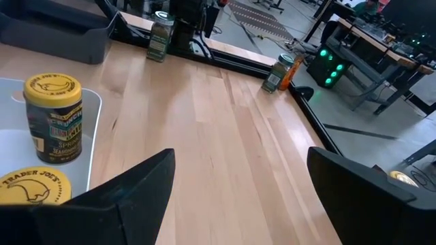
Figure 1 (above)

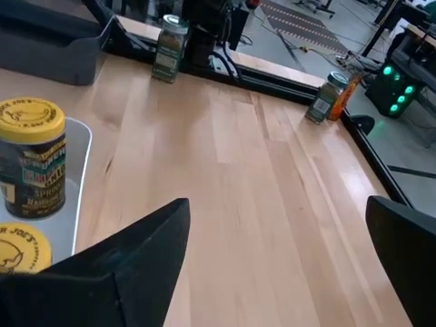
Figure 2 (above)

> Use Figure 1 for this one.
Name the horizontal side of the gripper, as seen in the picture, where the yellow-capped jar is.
left
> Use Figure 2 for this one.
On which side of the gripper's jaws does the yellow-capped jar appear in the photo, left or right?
left
